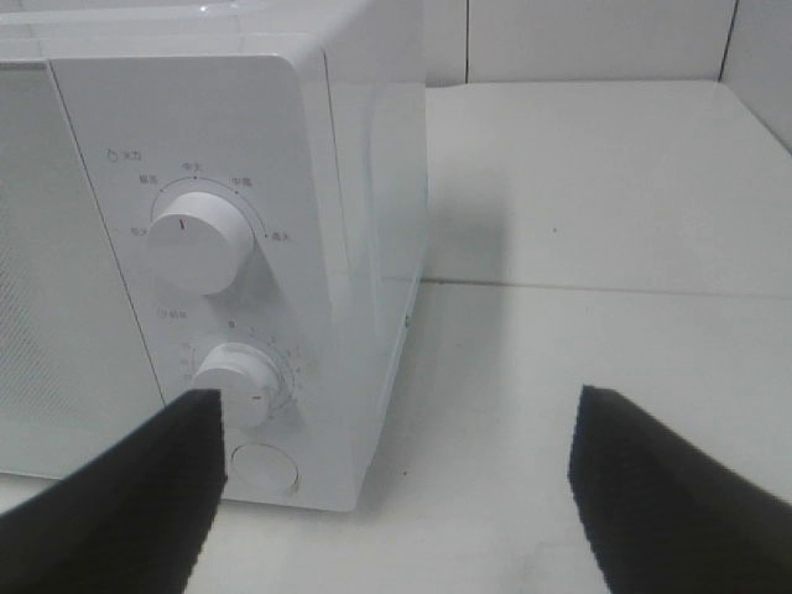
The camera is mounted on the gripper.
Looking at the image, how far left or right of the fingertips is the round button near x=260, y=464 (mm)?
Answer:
Estimate: 67 millimetres to the left.
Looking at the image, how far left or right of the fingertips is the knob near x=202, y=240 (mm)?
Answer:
Estimate: 71 millimetres to the left.
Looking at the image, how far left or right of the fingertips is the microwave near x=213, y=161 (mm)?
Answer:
Estimate: 66 millimetres to the left.
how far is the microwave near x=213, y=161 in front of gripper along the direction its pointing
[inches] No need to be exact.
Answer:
Around 5 inches forward.
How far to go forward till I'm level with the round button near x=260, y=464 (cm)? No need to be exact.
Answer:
That'd be 16 centimetres.
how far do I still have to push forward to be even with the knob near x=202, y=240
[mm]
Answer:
Approx. 123 millimetres.
